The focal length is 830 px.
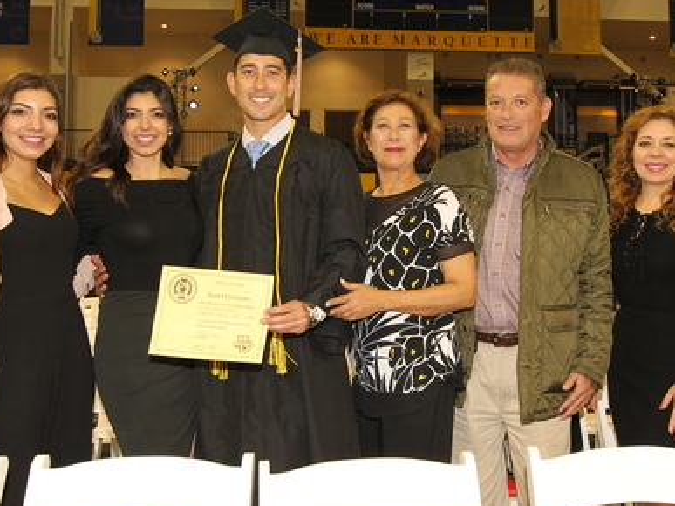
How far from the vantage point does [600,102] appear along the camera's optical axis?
1718 cm

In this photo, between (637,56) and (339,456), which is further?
(637,56)

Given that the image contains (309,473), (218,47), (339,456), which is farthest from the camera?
(218,47)

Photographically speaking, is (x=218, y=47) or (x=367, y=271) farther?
(x=218, y=47)

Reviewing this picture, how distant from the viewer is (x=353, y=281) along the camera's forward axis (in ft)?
7.62

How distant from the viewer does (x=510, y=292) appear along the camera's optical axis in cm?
260

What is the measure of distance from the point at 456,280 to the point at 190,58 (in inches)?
650

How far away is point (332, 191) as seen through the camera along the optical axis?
2.37 metres

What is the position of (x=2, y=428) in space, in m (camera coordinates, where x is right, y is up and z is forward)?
(-0.88, -0.46, 2.33)

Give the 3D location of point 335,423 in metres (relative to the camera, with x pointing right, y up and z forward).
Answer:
(0.00, -0.47, 2.32)

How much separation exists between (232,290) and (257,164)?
0.43 m

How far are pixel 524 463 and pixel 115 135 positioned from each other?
5.30ft

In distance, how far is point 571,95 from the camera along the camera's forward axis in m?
16.8

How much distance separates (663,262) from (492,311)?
0.55m

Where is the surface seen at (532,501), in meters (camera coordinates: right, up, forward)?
(0.42, -0.54, 1.79)

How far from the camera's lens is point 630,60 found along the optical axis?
18036mm

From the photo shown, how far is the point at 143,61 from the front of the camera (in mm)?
18279

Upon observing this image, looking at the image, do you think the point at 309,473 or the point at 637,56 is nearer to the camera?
the point at 309,473

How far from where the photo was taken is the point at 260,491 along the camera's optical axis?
1.81m

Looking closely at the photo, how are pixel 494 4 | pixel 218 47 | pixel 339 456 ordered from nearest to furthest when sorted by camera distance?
pixel 339 456
pixel 494 4
pixel 218 47

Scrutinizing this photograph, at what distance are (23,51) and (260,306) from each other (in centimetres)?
1774

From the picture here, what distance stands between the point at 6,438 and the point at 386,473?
109 centimetres

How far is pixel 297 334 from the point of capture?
2260 mm
